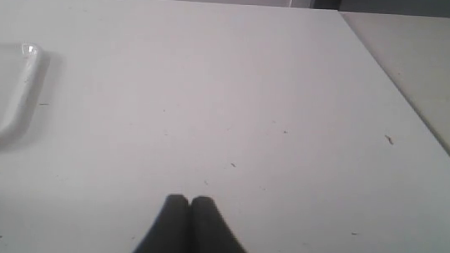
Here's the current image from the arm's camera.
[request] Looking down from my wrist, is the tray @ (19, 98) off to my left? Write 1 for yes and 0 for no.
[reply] 1
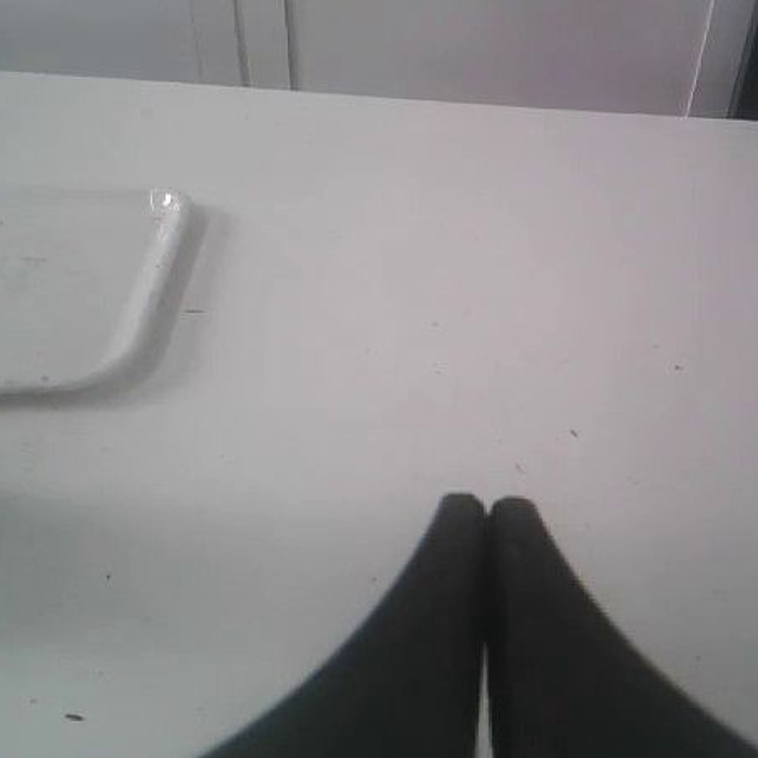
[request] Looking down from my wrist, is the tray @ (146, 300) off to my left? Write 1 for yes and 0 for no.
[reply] 1
